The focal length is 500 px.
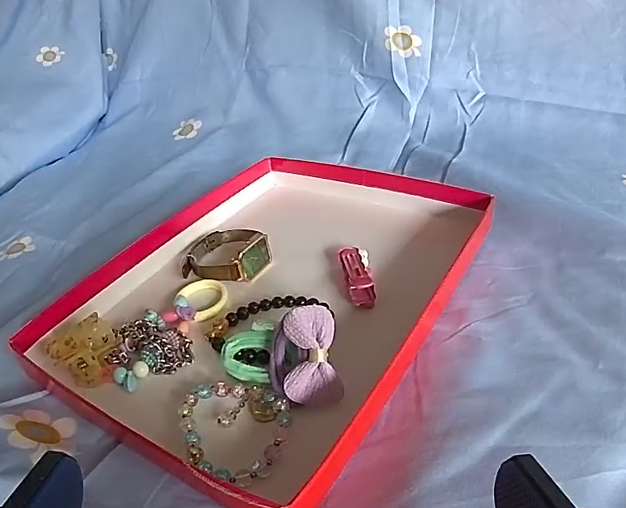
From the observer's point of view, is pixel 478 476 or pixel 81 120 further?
pixel 81 120

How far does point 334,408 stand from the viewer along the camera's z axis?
231 mm

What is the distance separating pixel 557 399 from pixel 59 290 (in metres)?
0.381

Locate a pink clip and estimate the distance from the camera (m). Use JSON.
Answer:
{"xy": [358, 278], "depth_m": 0.309}

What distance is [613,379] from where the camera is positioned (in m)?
0.223

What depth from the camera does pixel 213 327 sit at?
0.941 feet

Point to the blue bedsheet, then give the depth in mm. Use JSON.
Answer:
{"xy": [557, 99], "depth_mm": 506}

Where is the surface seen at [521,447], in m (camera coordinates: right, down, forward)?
(0.093, 0.082, 0.192)

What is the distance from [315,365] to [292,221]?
0.189 m

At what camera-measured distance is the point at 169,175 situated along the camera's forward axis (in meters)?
0.566

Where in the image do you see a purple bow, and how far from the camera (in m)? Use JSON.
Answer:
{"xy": [312, 365], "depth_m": 0.232}

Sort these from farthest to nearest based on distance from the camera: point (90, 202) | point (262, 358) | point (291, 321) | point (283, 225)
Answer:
point (90, 202)
point (283, 225)
point (262, 358)
point (291, 321)

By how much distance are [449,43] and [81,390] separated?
0.545 metres

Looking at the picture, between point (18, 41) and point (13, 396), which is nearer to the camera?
point (13, 396)

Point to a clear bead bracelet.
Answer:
(235, 433)

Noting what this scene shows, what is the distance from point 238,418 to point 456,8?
55.3 cm

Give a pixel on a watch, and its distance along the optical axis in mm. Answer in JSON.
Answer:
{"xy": [231, 256], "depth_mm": 362}

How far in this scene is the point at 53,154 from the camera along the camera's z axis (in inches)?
28.71

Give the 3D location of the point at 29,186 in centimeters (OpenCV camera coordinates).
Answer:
(-41.6, -11.1, 64.5)

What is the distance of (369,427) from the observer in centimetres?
21.3

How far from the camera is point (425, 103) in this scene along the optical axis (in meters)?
0.566

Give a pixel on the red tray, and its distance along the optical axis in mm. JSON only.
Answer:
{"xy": [388, 381], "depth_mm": 219}

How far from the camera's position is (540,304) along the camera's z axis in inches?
11.36
